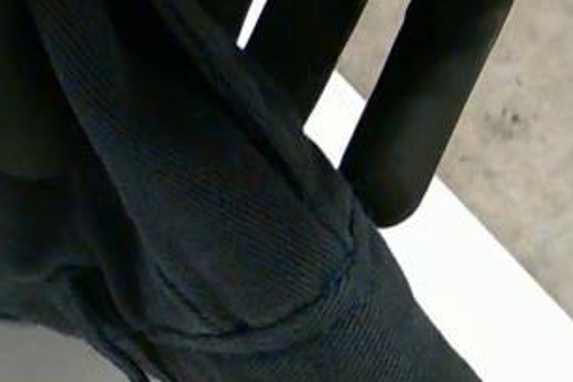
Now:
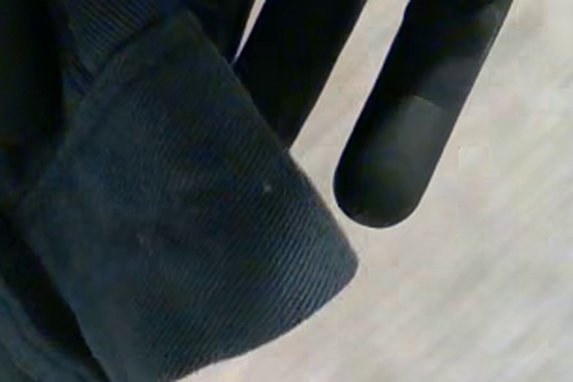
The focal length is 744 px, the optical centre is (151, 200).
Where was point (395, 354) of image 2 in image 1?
out of view
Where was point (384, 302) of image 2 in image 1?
out of view
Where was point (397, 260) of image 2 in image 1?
out of view
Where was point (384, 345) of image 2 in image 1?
out of view
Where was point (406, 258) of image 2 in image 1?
out of view
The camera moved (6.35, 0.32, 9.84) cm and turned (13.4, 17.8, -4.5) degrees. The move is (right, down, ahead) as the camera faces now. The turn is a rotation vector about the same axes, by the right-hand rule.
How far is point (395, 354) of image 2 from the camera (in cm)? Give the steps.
Match in image 1: out of view, so can't triangulate
Estimated depth ≈ 51.8 cm
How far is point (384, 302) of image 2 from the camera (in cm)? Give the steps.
Match in image 1: out of view, so can't triangulate
Estimated depth ≈ 52.2 cm
